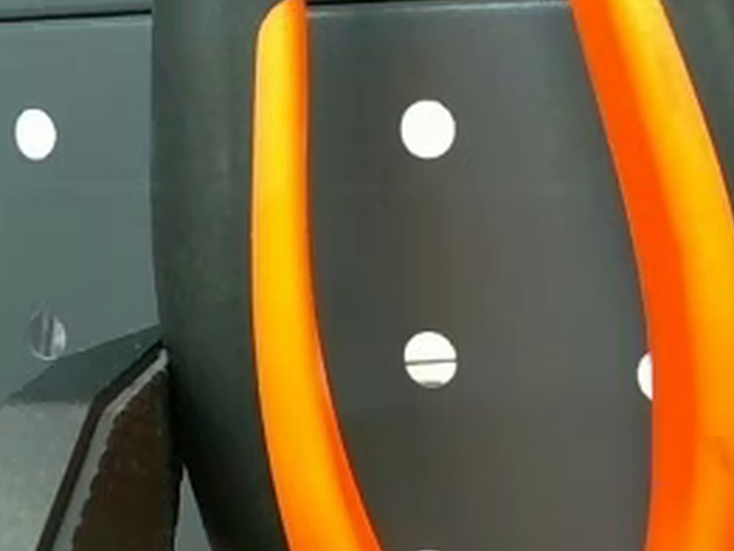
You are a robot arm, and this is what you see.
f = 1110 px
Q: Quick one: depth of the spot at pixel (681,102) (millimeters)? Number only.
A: 85
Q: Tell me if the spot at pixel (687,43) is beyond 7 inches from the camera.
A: no
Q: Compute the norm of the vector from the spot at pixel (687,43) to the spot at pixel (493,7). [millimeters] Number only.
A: 36
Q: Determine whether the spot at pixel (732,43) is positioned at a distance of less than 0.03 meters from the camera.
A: no
